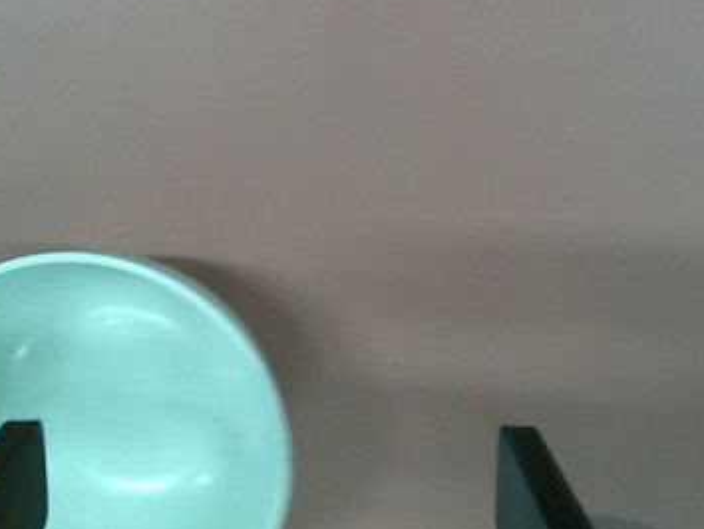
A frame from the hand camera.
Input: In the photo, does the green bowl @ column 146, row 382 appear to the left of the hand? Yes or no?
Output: Yes.
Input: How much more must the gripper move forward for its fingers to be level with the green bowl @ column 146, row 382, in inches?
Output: 5.0 inches.
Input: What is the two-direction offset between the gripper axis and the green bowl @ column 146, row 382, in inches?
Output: Left 2.3 inches, down 1.6 inches.
